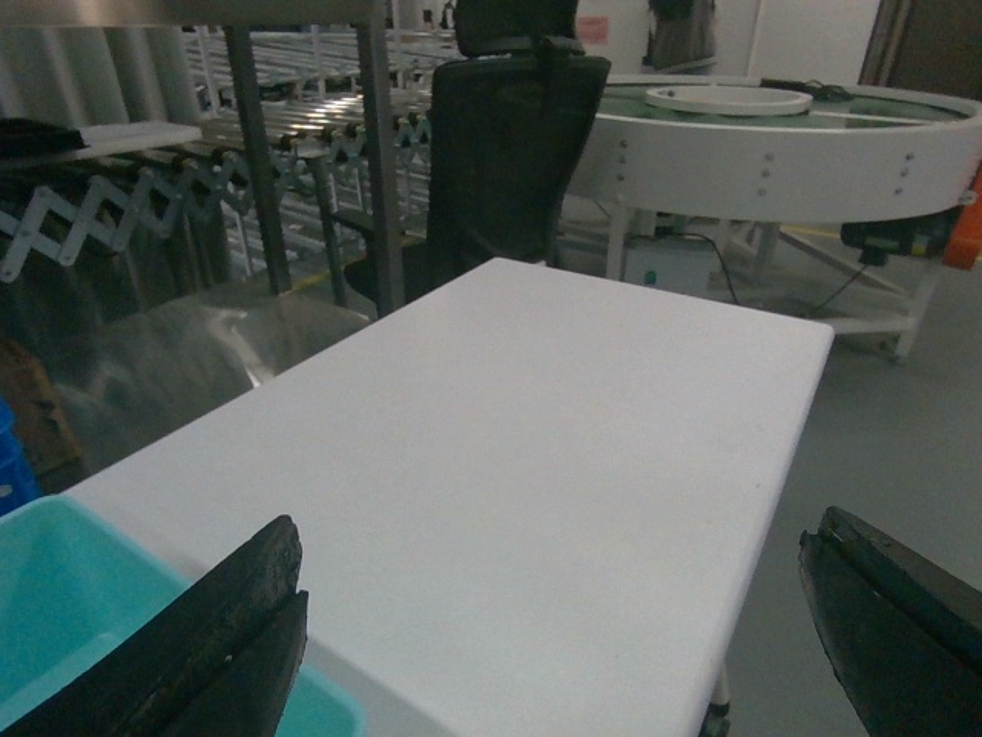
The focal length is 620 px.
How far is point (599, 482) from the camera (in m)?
0.513
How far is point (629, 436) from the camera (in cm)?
57.2
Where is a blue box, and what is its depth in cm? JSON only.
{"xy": [91, 616], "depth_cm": 35.0}
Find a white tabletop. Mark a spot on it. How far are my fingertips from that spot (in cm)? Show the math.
Where the fingertips would meet: at (559, 524), depth: about 10.0 cm
White tabletop: at (539, 446), depth: about 55.9 cm
Forward = object depth - fingertip depth = 55.9 - 10.0 = 45.9 cm
Right of the fingertips: about 2.2 cm
Down from the fingertips: about 3.3 cm
Total distance = sqrt(forward^2 + right^2 + down^2) = sqrt(45.9^2 + 2.2^2 + 3.3^2) = 46.1 cm
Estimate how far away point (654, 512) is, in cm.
48.3
